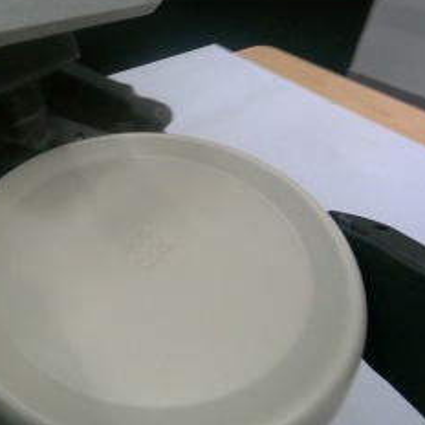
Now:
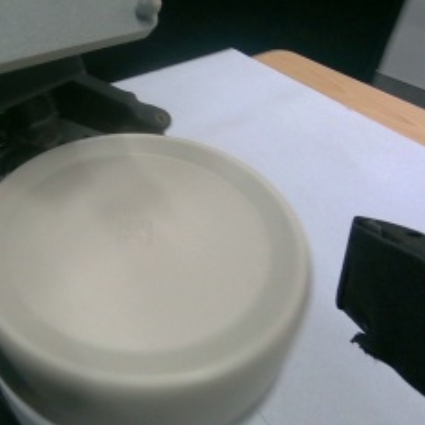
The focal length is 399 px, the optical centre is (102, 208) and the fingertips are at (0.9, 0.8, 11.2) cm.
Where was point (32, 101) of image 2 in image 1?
[16, 94]
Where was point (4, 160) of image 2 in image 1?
out of view
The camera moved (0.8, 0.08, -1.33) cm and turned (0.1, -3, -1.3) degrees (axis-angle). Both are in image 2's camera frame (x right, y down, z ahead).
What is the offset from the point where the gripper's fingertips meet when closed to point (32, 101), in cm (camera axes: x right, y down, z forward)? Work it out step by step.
Match in image 1: (16, 94)
Lens distortion: small
Corrected for the turn = (16, 94) rotated by (-0.1, 3, 1.3) degrees = (40, 94)
Parallax in x = 40 − 32 = 8 px, too small to triangulate
Estimated depth ≈ 12.0 cm
Right of the camera = (x − centre x) × depth / focal length = (32 − 102) × 12.0 / 399 = -2.1 cm
Down from the camera = (y − centre y) × depth / focal length = (101 − 208) × 12.0 / 399 = -3.2 cm
From the fingertips = (right, down, depth) − fingertips = (-2.1, -3.2, 12.0) − (0.9, 0.8, 11.2) = (-3.0, -4.0, 0.8) cm
Between the fingers? no
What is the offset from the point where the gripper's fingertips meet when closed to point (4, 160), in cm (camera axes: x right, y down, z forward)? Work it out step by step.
Match in image 1: out of view, so can't triangulate
Estimated depth ≈ 12.2 cm
Right of the camera = (x − centre x) × depth / focal length = (4 − 102) × 12.2 / 399 = -3.0 cm
Down from the camera = (y − centre y) × depth / focal length = (160 − 208) × 12.2 / 399 = -1.5 cm
From the fingertips = (right, down, depth) − fingertips = (-3.0, -1.5, 12.2) − (0.9, 0.8, 11.2) = (-3.9, -2.3, 1.0) cm
Between the fingers? no
